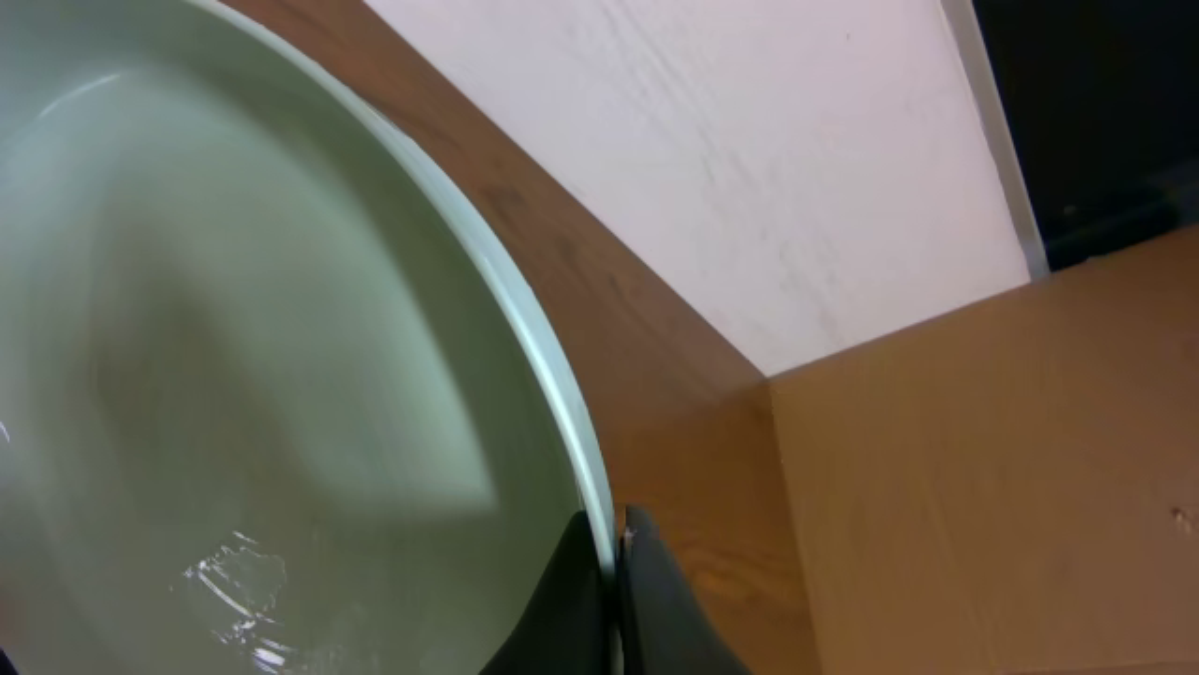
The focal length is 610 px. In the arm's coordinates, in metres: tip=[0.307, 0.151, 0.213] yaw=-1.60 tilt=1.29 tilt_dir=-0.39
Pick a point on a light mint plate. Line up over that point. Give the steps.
Light mint plate: at (223, 375)
Spot straight below the gripper: (346, 626)
Offset right in the picture: about -0.042 m
Offset up in the picture: about 0.042 m
Picture right, in the arm's axes = (cos(yaw), sin(yaw)) = (cos(-1.60), sin(-1.60)) = (-0.029, -1.000)
Picture up, in the arm's axes = (-sin(yaw), cos(yaw)) = (1.000, -0.029)
Move = offset right * picture right + offset up * picture up = -0.042 * (-0.029, -1.000) + 0.042 * (1.000, -0.029) = (0.043, 0.041) m
Goal = tip + move = (0.307, 0.151) + (0.043, 0.041) = (0.350, 0.192) m
Length of the move = sqrt(0.043^2 + 0.041^2) = 0.059 m
Lined up before the move (within 0.02 m)? 0.059 >= 0.02, so no
